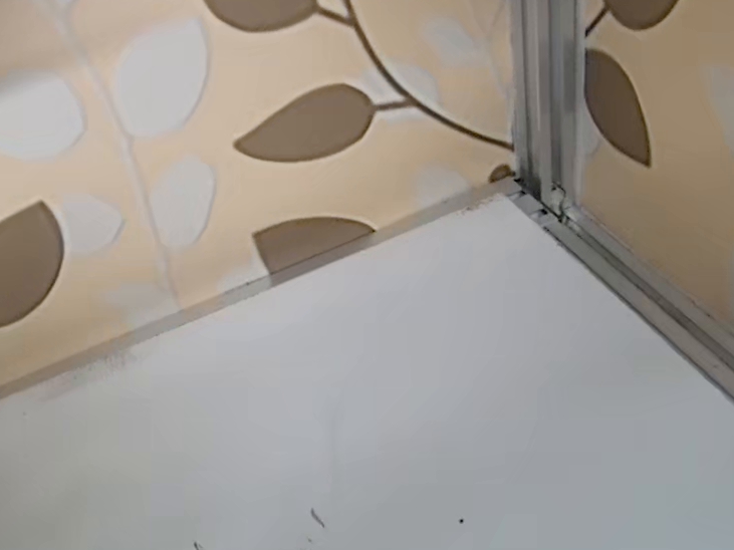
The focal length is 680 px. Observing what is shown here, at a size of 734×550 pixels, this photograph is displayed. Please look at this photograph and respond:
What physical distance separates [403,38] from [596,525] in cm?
33.1

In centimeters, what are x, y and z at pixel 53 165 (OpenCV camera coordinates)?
(-23.0, -7.7, 45.9)

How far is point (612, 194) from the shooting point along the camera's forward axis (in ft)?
1.72

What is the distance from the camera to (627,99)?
480 millimetres

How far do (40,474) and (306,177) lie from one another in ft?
0.98

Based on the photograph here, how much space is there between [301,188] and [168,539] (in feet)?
0.93

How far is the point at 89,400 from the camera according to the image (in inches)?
19.10

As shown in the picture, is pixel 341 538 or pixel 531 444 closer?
pixel 341 538

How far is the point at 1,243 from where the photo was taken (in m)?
0.47

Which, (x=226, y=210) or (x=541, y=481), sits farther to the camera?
(x=226, y=210)

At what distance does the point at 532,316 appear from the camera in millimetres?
489

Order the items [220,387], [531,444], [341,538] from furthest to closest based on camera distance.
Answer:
[220,387], [531,444], [341,538]

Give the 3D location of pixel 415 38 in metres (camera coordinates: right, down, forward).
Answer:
(0.031, -0.166, 0.531)

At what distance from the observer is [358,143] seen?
56.1 cm

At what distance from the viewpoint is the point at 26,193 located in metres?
0.46

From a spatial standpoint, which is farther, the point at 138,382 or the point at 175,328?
the point at 175,328

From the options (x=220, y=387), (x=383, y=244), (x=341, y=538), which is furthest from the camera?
(x=383, y=244)

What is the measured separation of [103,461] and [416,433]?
20.9cm

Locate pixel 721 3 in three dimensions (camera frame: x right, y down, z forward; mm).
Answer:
(170, -128, 395)

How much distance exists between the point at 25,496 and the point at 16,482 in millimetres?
16

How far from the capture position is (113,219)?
501 millimetres

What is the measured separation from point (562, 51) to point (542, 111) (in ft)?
0.15

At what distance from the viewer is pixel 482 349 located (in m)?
0.47
